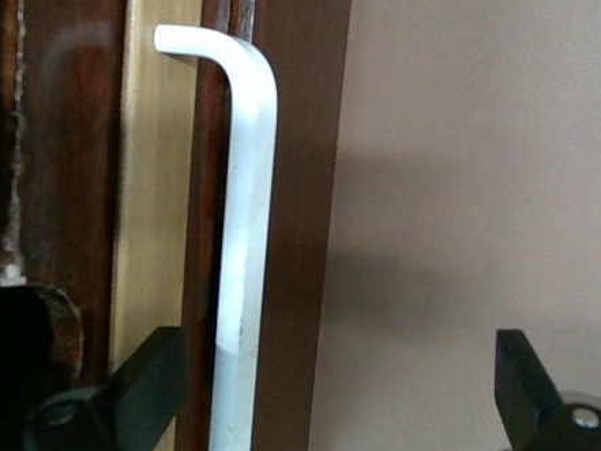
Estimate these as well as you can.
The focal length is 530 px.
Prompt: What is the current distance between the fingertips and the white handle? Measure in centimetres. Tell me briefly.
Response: Looks like 8.9 centimetres.

